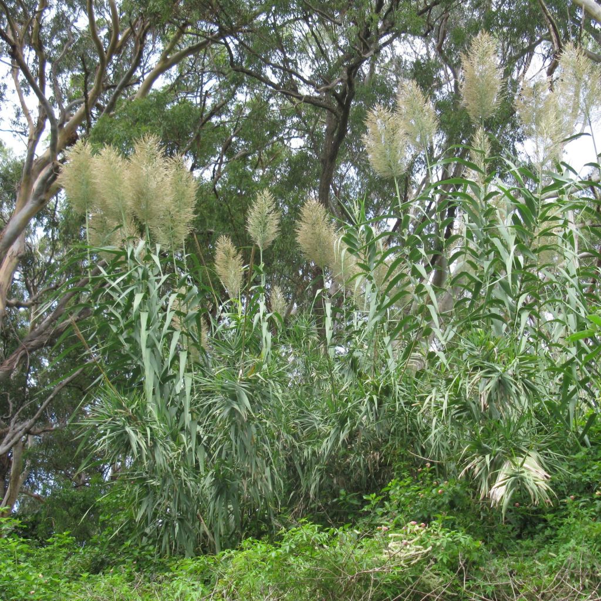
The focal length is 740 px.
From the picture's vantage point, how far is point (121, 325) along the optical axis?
4.50 meters

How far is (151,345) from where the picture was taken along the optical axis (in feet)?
14.4

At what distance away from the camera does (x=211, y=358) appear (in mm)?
5062

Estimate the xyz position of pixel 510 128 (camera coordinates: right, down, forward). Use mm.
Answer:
(3494, -2868, 12312)

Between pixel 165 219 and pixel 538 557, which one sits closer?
pixel 538 557

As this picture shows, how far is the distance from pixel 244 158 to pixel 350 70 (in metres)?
2.87

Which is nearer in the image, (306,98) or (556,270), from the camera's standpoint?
(556,270)

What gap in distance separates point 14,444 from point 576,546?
445 inches

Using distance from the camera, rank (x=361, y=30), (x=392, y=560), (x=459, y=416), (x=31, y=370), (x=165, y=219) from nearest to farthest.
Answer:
(x=392, y=560) < (x=459, y=416) < (x=165, y=219) < (x=361, y=30) < (x=31, y=370)

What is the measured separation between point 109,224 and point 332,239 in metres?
1.63

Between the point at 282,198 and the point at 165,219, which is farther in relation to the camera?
the point at 282,198

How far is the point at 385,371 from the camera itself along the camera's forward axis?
184 inches

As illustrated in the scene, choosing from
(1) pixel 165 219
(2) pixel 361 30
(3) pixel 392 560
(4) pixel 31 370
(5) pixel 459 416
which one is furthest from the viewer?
(4) pixel 31 370

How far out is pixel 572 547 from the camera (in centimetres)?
328

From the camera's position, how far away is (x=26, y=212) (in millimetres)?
12180

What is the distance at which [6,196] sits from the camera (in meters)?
15.7

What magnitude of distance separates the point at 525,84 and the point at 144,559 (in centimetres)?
403

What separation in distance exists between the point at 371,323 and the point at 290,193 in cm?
872

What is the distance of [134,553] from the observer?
14.8ft

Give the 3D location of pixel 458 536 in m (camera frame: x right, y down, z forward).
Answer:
(0.73, 1.08, 3.40)

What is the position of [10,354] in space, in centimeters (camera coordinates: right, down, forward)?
(-566, 105, 1443)

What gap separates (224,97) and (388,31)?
3.24 m

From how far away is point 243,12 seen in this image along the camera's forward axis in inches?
446
